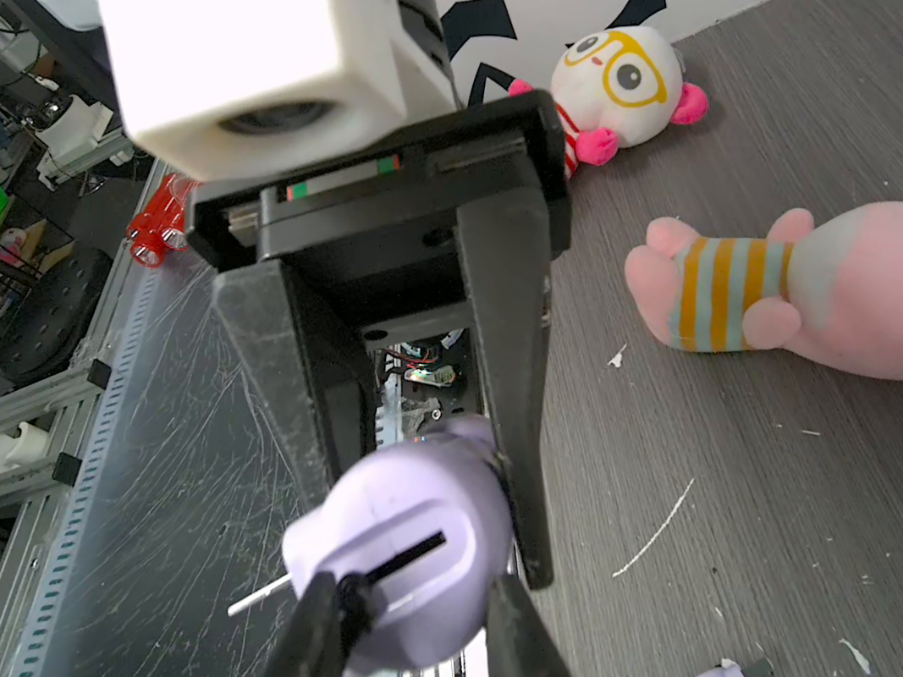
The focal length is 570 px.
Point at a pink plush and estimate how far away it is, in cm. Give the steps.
Position in the image: (878, 293)
Opposite edges: (838, 368), (845, 214)
Apparent span = sqrt((845 - 838)^2 + (368 - 214)^2) = 154 px
Physical span: about 8.4 cm
Depth = focal length * physical span / apparent span = 570 * 8.4 / 154 = 31.1 cm
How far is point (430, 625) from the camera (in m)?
0.094
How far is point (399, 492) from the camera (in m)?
0.100
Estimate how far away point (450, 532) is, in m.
0.096
